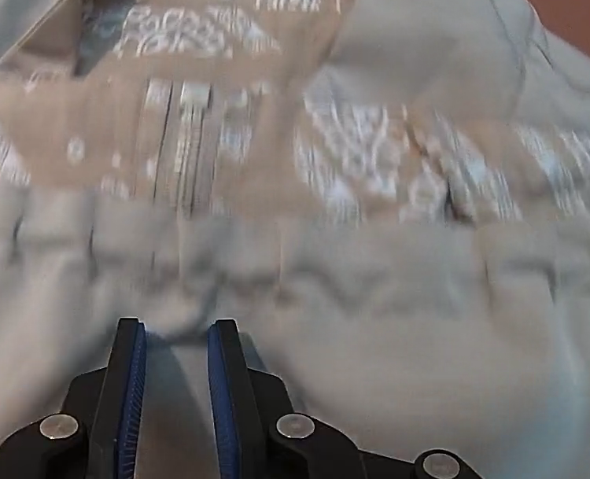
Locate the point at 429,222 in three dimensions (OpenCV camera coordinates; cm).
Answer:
(4.2, -0.5, 14.7)

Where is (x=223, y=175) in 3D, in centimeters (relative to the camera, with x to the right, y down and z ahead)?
(-2.1, -1.9, 14.5)

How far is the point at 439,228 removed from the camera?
14.6 cm

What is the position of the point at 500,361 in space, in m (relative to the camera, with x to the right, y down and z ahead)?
(0.063, 0.036, 0.135)

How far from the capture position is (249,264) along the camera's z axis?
13.6 cm

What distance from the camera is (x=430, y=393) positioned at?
0.427 ft

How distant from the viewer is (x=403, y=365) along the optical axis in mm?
133

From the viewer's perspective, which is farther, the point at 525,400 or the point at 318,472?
the point at 525,400

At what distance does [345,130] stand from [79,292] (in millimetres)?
96

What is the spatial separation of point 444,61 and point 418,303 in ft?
0.297

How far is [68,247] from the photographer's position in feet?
0.429

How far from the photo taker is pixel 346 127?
0.513 feet

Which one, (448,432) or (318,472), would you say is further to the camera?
(448,432)

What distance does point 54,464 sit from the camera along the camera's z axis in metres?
0.065

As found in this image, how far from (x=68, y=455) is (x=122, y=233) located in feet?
0.253

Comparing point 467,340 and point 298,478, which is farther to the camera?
point 467,340

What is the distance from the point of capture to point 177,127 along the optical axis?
147 mm

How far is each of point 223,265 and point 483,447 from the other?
9.2 cm

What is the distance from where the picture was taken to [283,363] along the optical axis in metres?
0.130

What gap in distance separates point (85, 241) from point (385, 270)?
0.284 feet
